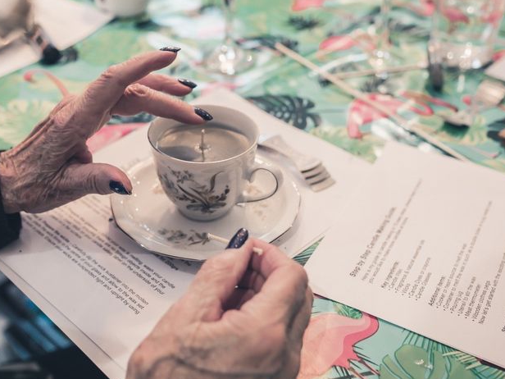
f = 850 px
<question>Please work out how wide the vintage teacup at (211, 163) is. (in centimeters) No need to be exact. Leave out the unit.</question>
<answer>8</answer>
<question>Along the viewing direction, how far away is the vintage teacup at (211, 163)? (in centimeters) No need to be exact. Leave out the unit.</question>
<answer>59</answer>
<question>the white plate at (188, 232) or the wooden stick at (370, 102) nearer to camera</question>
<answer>white plate</answer>
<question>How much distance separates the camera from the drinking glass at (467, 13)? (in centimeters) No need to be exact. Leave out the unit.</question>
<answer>82</answer>
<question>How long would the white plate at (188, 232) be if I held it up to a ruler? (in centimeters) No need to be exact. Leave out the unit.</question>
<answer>13</answer>
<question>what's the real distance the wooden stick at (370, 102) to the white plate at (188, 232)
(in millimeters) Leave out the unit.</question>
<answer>243</answer>
